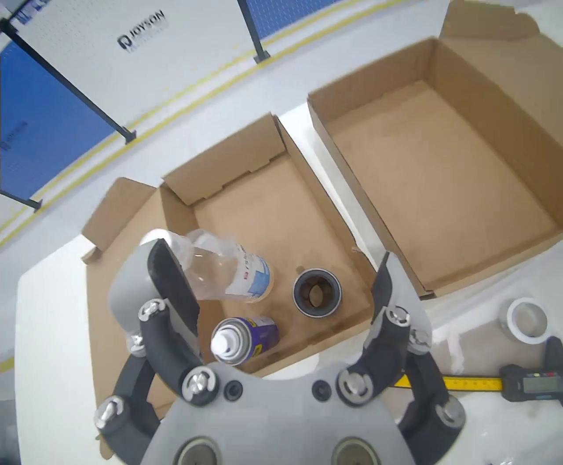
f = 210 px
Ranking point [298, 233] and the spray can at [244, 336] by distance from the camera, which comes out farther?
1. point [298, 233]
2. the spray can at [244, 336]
1

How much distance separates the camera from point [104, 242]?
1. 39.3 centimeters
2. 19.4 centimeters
1

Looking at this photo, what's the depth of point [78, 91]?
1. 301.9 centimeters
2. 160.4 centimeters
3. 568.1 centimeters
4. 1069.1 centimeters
2

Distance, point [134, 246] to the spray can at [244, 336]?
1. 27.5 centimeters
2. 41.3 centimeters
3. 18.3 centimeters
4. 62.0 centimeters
1

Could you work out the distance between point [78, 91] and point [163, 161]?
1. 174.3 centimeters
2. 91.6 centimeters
2

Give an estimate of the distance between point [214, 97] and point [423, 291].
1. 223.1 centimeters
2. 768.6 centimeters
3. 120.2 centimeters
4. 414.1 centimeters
1

